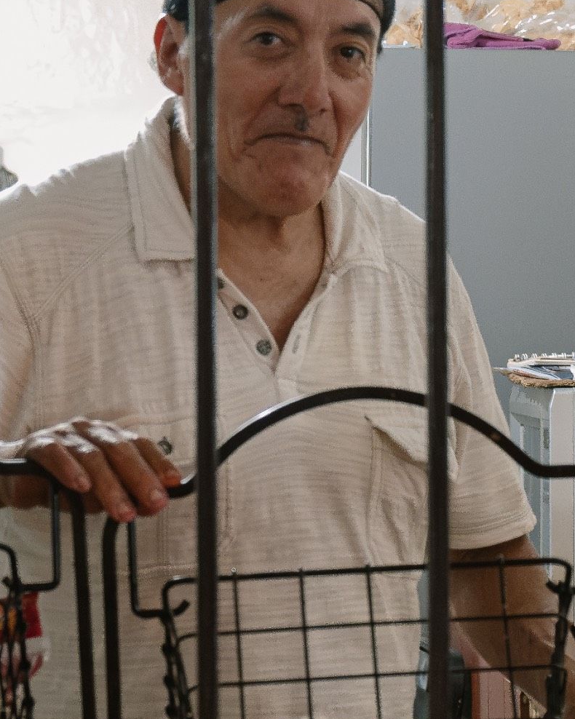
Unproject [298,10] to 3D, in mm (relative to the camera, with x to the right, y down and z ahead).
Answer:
(11, -351, 1407)

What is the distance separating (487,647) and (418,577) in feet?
1.59

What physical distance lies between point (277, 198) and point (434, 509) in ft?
3.17

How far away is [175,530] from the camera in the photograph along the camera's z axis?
1.31 metres

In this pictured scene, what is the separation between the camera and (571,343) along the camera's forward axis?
11.2ft

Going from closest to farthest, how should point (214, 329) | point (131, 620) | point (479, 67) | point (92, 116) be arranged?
point (214, 329) → point (131, 620) → point (479, 67) → point (92, 116)

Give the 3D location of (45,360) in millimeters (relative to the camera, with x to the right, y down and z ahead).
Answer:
(-238, 1, 1381)

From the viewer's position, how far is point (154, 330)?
139cm

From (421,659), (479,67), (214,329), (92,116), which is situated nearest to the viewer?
(214,329)

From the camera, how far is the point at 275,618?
4.41 feet

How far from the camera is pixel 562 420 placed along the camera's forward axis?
258 centimetres

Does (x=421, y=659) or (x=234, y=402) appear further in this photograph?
(x=421, y=659)

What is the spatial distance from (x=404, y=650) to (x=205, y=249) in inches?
41.5

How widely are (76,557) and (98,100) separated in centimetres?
501

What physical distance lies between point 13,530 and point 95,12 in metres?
4.35

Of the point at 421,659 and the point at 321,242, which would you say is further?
the point at 421,659

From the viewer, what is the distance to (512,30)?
144 inches

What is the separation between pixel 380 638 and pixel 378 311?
35 cm

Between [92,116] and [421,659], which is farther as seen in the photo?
[92,116]

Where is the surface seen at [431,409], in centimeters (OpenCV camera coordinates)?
(5, 2, 49)

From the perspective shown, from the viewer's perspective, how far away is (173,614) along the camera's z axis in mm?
627

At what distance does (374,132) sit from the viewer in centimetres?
334

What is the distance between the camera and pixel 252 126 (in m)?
1.41
